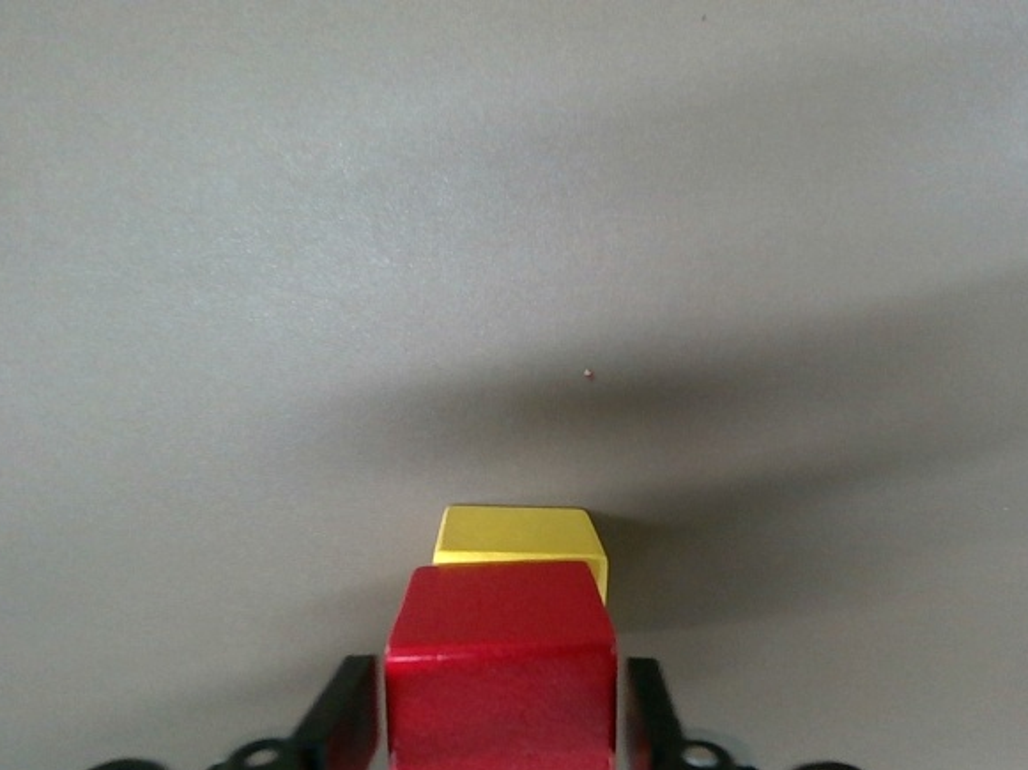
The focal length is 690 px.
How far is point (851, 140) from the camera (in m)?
0.226
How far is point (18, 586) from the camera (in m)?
0.234
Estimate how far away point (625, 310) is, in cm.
23.1
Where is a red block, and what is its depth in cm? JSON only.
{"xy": [499, 708], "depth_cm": 14.3}
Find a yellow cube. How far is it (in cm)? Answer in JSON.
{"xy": [519, 531], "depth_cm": 21.2}
